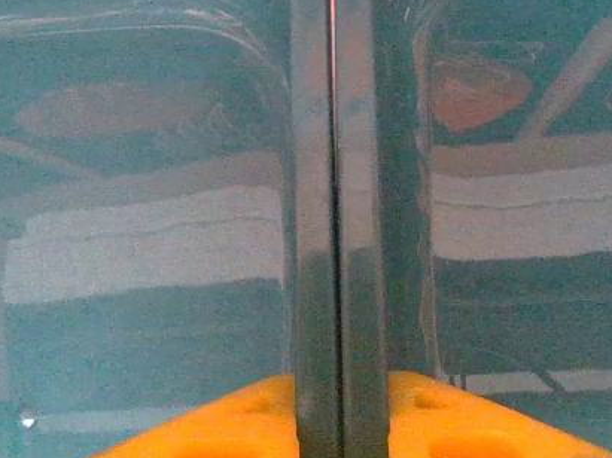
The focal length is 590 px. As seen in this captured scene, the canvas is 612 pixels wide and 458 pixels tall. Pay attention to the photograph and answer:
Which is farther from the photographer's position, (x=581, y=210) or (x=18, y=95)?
(x=18, y=95)

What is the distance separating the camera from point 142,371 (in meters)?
0.152

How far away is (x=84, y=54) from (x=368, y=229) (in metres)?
0.131

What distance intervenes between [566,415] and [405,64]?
95mm

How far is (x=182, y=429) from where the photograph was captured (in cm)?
7.4

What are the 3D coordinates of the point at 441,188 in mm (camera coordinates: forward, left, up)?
(148, -34, 10)

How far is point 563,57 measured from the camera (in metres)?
0.150

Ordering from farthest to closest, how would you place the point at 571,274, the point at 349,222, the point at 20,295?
the point at 20,295
the point at 571,274
the point at 349,222

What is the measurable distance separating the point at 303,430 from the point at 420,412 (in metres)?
0.015

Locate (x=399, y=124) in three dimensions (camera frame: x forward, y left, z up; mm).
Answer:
(153, -25, 28)

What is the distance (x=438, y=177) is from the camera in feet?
0.488

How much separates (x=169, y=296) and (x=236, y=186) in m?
0.033

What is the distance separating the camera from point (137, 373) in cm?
15.2

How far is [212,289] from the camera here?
0.503 feet

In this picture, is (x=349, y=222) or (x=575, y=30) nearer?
(x=349, y=222)

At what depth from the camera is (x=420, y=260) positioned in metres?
0.145

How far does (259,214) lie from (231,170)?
1.5 centimetres

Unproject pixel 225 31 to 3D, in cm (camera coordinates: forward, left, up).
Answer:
(16.7, 2.3, 5.7)

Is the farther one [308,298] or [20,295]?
[20,295]

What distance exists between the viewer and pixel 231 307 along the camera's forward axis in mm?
152

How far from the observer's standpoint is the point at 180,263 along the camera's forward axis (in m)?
0.156

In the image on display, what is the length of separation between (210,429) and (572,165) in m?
0.113

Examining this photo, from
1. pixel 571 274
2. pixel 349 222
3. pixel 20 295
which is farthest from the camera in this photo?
pixel 20 295
